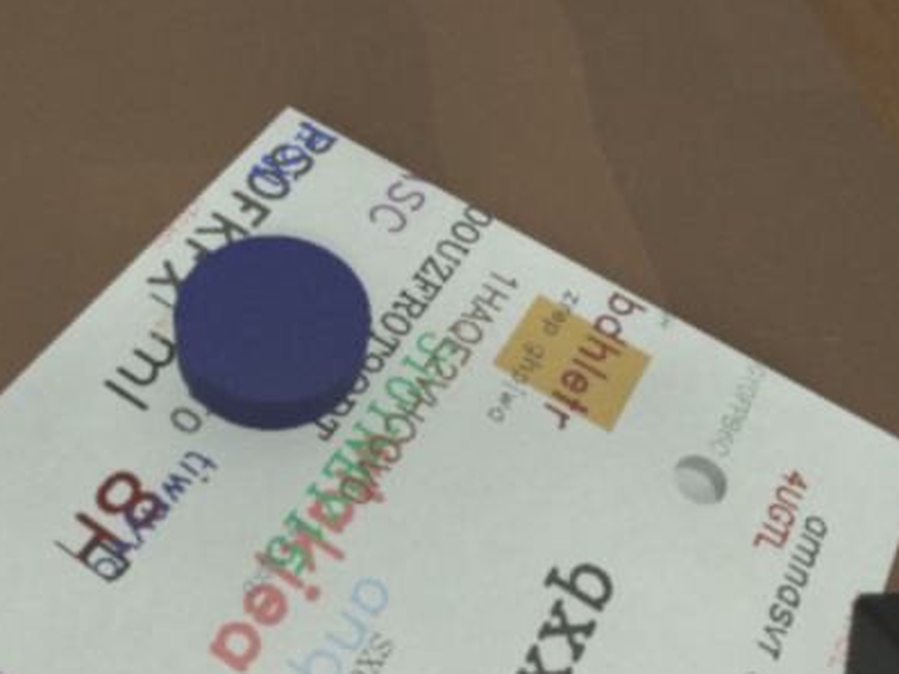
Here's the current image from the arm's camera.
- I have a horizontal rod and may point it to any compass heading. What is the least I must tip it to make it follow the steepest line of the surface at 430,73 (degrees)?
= 0
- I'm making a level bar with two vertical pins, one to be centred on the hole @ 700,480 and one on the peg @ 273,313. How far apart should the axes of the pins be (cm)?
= 9.3
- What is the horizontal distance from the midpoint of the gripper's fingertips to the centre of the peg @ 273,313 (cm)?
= 9.1
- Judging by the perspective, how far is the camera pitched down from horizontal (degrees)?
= 57
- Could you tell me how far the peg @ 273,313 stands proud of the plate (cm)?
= 1.2
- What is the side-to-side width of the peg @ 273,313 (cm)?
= 4.1
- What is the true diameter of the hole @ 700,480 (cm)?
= 1.1
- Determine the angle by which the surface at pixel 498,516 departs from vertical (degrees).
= 90
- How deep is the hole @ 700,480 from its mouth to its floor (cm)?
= 0.6
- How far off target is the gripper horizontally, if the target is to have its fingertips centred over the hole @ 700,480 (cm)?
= 10.5
